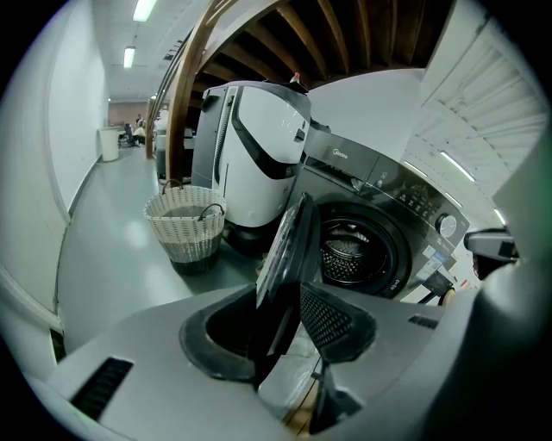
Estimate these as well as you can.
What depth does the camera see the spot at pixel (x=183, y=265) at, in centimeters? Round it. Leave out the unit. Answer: 60
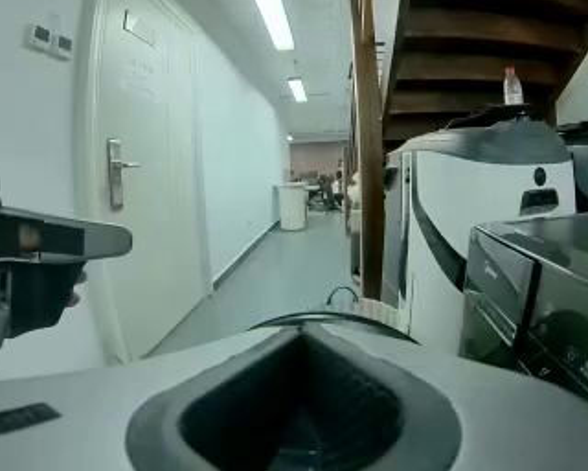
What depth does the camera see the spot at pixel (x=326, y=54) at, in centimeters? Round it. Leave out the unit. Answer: 314
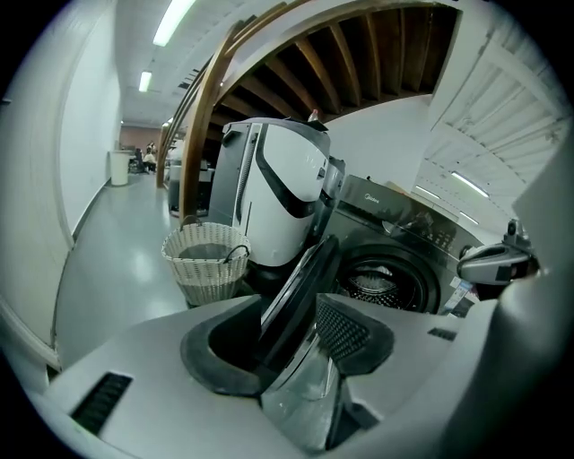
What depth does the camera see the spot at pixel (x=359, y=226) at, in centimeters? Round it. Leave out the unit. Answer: 41
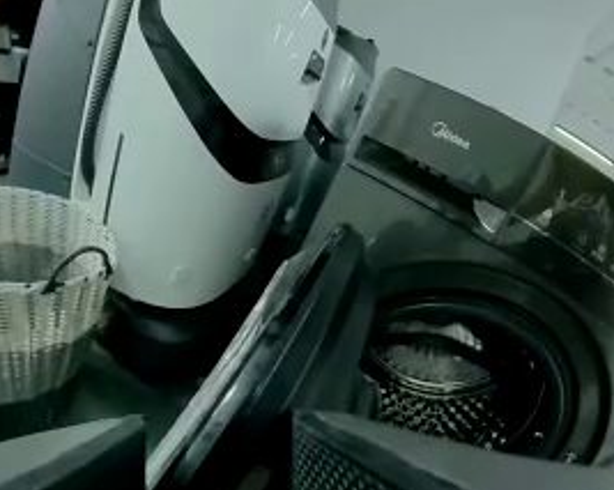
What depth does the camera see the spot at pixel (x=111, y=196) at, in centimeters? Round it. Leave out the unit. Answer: 63
